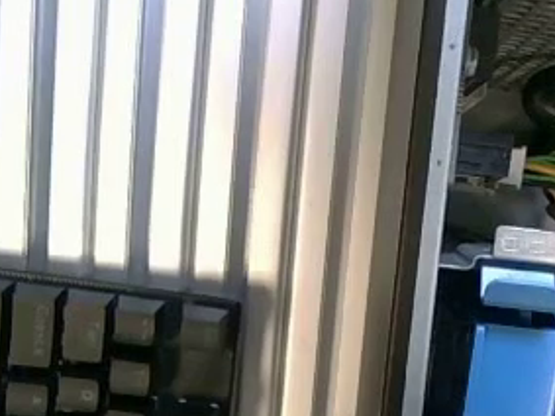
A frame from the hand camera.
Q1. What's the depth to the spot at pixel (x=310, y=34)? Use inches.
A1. 12.3 inches.

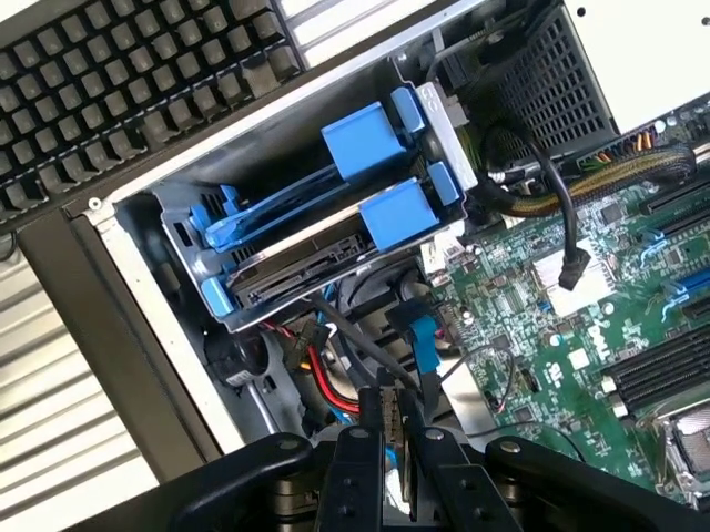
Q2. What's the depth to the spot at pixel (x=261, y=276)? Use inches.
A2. 7.3 inches.

